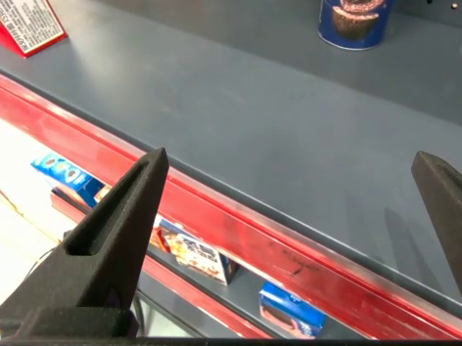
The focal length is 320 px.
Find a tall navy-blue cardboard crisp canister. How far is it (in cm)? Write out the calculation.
Position in the image: (354, 13)
Opposite edges: (319, 21), (387, 21)
Size in pixels = 387 - 319 = 68 px
Physical size ≈ 6.3 cm
Distance from the camera = focal length · physical size / size in pixels = 320 · 6.3 / 68 = 29.6 cm
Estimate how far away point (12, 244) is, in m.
1.22
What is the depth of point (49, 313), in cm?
6.0
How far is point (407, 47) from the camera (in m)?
0.31
